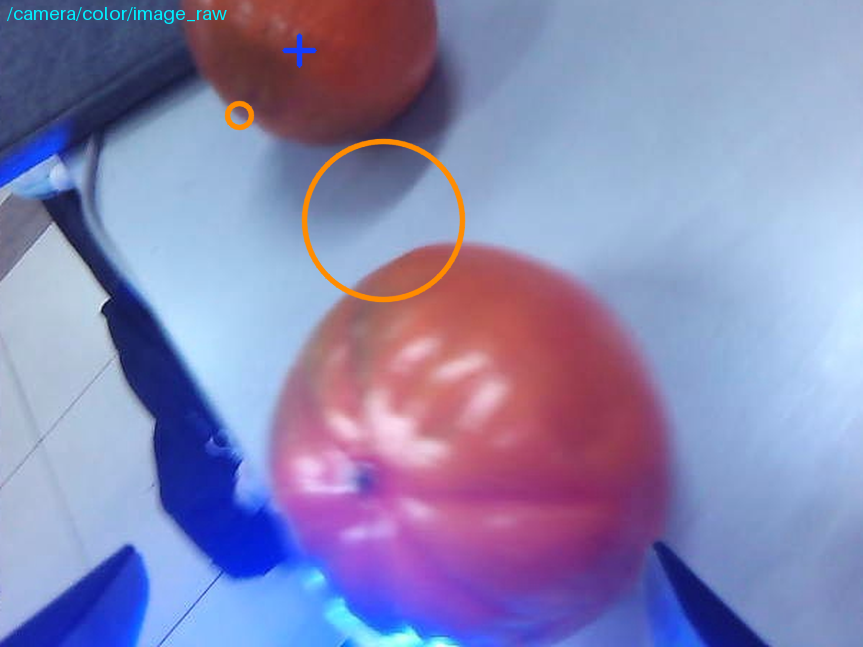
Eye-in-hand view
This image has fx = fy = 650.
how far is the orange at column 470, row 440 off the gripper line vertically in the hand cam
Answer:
0.9 centimeters up
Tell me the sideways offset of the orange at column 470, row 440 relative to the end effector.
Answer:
1.1 centimeters to the right
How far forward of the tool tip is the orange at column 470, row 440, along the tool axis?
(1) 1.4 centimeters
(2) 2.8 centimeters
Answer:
1
